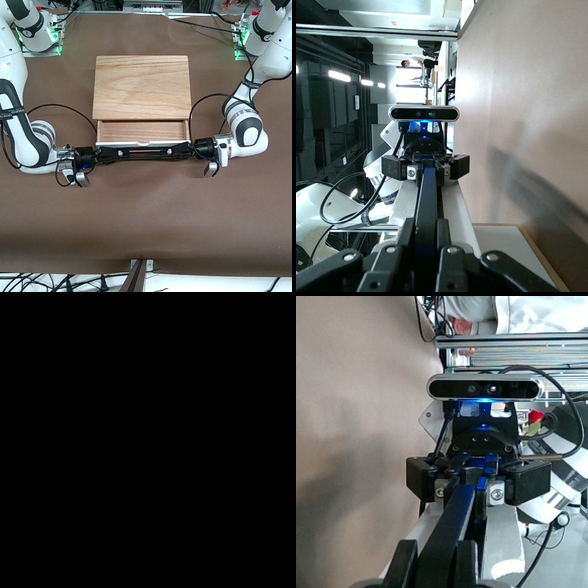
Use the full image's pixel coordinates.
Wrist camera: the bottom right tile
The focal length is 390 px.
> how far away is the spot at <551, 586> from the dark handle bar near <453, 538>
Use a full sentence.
A straight line from the dark handle bar near <453, 538> to the spot at <551, 586> would be 233 cm long.
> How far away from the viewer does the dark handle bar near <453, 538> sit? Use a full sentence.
As far as I can tell, the dark handle bar near <453, 538> is 16 cm from the camera.
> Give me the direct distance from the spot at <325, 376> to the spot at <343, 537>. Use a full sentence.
The actual distance between the spot at <325, 376> and the spot at <343, 537> is close to 21 cm.
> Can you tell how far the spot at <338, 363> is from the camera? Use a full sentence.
From where the picture was taken, the spot at <338, 363> is about 49 cm away.
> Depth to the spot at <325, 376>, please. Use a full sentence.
From the lens, the spot at <325, 376> is about 45 cm away.
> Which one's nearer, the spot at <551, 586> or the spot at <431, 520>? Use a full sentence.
Comparing how far the spot at <551, 586> and the spot at <431, 520> are from the camera, the nearer is the spot at <431, 520>.
